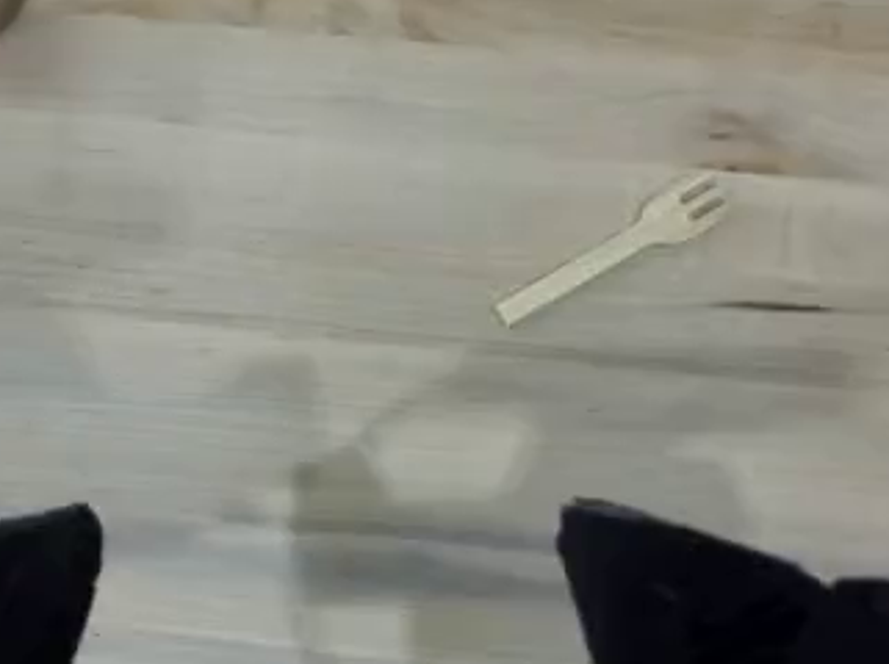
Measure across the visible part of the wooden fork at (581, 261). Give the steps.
Actual size ≈ 11.5 cm
Endpoints: (494, 305), (727, 188)
Size in pixels = √((727 − 494)² + (305 − 188)²) = 261 px
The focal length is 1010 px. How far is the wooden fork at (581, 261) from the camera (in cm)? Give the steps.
Distance from the camera = focal length × actual size ÷ size in pixels = 1010 × 11.5 ÷ 261 = 44.5 cm
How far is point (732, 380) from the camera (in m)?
0.459
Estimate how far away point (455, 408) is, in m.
0.466
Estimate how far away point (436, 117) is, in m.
0.460
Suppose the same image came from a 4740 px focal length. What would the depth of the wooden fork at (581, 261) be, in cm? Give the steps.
Distance from the camera = focal length × actual size ÷ size in pixels = 4740 × 11.5 ÷ 261 = 208.9 cm
